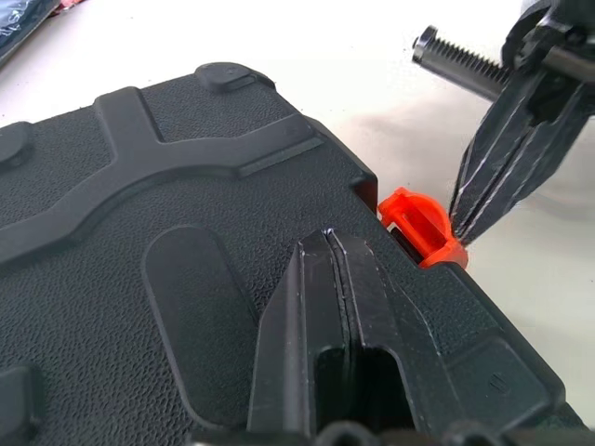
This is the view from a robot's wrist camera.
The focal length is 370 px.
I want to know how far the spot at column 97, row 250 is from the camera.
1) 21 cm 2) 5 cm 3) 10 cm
3
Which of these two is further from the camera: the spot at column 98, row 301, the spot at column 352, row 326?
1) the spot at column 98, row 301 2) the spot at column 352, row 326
1
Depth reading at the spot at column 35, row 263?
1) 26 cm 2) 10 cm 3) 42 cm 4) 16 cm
2
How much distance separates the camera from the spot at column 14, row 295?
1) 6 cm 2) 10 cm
2
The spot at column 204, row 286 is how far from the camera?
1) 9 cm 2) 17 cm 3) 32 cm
1
